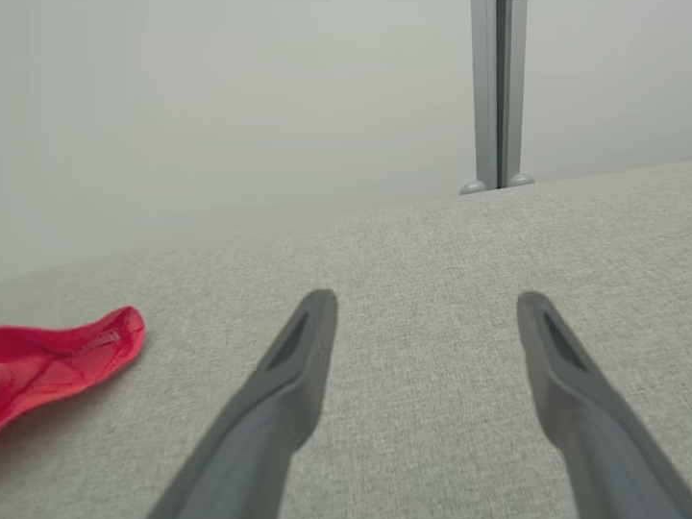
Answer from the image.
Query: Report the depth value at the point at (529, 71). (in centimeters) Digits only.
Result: 55.6
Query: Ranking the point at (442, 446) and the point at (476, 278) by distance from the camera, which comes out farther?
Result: point at (476, 278)
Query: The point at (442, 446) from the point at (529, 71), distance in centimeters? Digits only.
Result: 52.9
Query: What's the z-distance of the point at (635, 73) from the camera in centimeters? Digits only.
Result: 54.5
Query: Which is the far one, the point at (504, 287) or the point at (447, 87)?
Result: point at (447, 87)
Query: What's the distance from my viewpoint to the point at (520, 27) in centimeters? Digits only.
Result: 53.1
